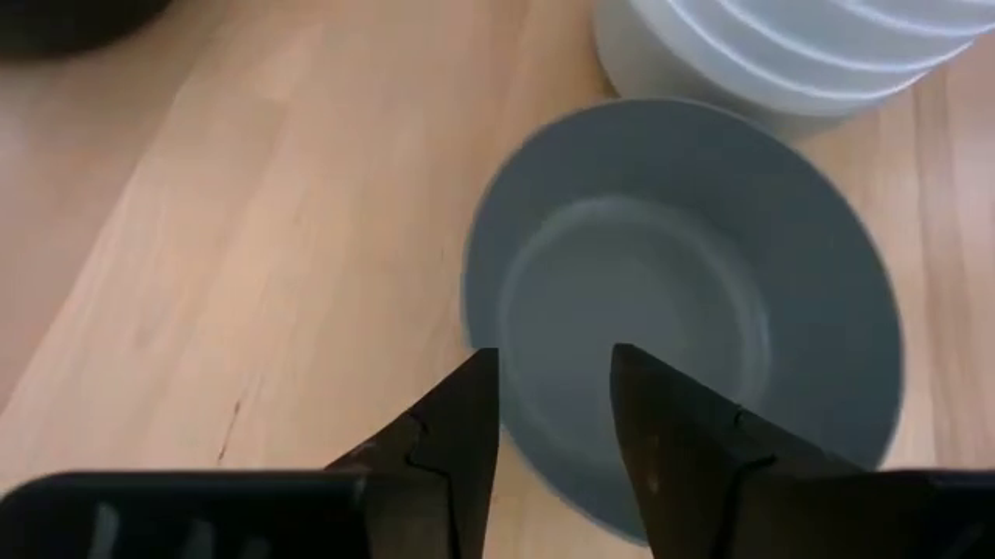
Operator: Which way is the grey bowl near column 669, row 239 from the fingertips, left or right, and how far? Give it in mm. No need to be exact. Positive means right.
Robot: 69
Operator: How far should the fingers shift up or down, in the wrist frame, to be in line with the white bowl near column 824, row 24? Give it in mm. No need to be exact. Positive means down.
Robot: -80
Operator: left or right for the white bowl near column 824, row 24
Robot: right
